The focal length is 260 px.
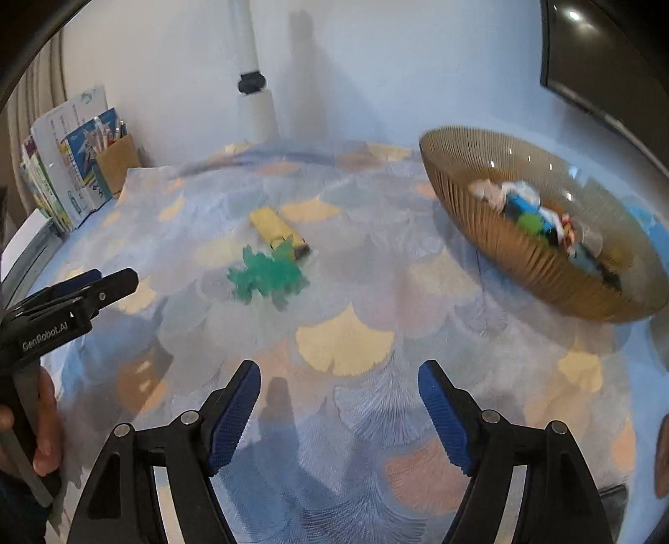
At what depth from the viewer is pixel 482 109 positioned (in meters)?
0.24

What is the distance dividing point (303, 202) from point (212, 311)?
0.14m

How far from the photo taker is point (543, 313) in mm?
145

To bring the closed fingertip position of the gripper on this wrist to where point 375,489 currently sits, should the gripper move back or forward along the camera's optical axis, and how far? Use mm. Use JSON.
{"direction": "back", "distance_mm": 36}

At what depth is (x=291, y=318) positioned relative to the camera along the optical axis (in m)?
0.16

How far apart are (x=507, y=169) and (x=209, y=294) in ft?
1.09

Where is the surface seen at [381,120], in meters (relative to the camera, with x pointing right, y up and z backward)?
(0.064, 0.249, -0.300)

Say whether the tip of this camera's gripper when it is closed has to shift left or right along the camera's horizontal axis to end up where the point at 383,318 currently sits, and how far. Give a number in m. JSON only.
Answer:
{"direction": "right", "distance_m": 0.027}

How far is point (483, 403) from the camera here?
0.11m

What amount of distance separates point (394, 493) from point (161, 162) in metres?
0.65

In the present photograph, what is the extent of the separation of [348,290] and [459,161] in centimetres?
18.6

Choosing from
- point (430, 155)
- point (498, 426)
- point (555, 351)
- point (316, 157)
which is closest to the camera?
point (498, 426)

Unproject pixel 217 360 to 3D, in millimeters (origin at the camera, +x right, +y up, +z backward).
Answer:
(-72, -39, -142)

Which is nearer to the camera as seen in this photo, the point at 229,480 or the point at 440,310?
the point at 229,480

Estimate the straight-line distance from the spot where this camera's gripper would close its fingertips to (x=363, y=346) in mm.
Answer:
21

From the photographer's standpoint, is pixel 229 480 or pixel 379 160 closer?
pixel 229 480

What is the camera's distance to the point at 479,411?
7.1 cm

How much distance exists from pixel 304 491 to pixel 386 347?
0.09 m

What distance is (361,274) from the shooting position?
0.586 ft

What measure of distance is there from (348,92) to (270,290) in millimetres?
304

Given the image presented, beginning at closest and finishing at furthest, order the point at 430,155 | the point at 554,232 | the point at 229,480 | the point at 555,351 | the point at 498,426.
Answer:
the point at 498,426
the point at 229,480
the point at 555,351
the point at 554,232
the point at 430,155

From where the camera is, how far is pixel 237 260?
19.9 cm

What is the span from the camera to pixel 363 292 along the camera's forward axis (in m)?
0.17

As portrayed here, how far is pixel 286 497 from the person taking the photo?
9.2cm

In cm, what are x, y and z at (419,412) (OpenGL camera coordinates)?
(4.1, -5.8, -11.5)

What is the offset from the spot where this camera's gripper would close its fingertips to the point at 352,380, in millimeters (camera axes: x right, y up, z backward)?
(7, -8, -1)

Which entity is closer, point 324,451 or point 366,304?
point 324,451
